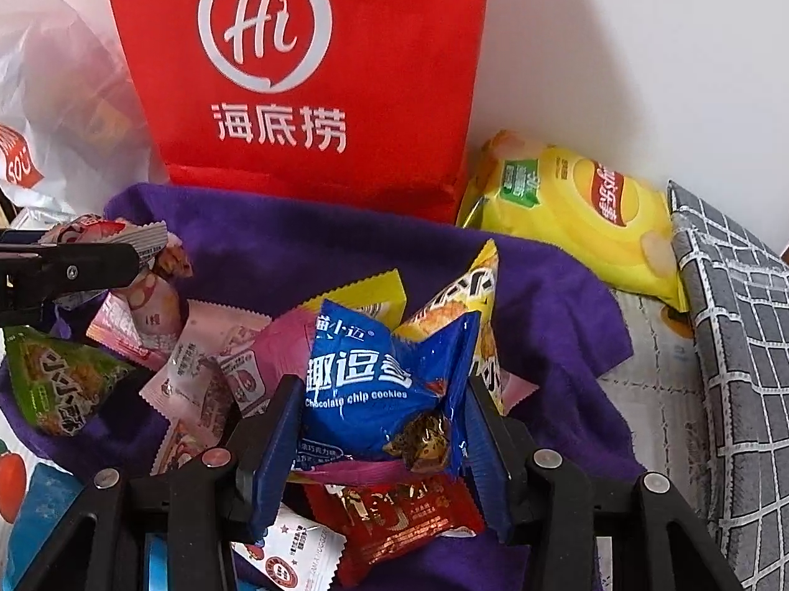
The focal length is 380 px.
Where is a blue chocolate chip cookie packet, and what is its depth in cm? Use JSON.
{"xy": [382, 398], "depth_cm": 10.1}
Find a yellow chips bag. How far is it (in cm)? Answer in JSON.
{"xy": [548, 194], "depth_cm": 23.4}
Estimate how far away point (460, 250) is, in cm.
22.8
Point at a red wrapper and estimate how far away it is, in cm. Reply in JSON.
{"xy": [386, 525], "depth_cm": 13.6}
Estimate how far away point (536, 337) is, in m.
0.184
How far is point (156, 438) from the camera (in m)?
0.173
